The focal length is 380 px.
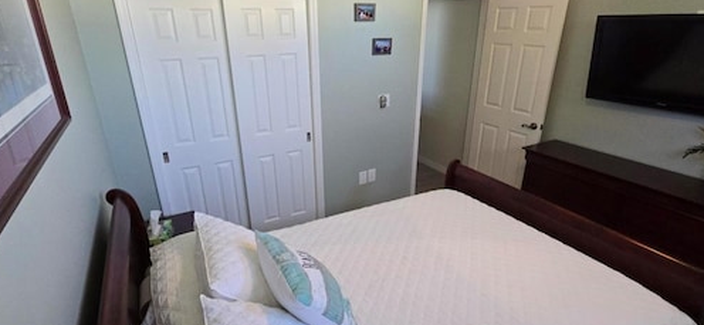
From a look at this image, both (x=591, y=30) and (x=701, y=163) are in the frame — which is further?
(x=591, y=30)

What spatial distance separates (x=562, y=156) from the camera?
9.05 feet

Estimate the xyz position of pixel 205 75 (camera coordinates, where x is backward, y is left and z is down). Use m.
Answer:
(-2.54, 0.98, -0.58)

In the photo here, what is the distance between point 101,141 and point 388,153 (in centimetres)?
220

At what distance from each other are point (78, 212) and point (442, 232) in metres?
1.55

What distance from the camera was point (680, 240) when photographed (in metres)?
2.17

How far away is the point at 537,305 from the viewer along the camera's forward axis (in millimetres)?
1407

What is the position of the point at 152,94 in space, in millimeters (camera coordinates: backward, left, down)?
(-2416, 1268, -432)

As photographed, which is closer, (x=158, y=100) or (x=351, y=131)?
(x=158, y=100)

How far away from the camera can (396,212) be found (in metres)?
2.17

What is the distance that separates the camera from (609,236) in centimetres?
175

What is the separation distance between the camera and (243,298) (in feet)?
3.93

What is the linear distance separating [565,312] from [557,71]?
7.57ft

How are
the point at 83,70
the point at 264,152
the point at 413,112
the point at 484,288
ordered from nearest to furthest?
the point at 484,288
the point at 83,70
the point at 264,152
the point at 413,112

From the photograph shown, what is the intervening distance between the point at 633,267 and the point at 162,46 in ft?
9.09

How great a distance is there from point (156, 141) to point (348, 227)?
145 cm

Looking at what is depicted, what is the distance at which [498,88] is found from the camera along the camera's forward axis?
3.39 m

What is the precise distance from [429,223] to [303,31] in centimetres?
164

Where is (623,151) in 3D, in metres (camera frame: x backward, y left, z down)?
(-2.72, -1.97, -0.08)

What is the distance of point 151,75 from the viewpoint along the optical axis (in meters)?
2.38

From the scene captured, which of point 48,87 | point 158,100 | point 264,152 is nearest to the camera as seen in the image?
point 48,87

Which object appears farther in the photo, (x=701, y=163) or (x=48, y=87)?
(x=701, y=163)

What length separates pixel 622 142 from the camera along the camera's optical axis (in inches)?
107
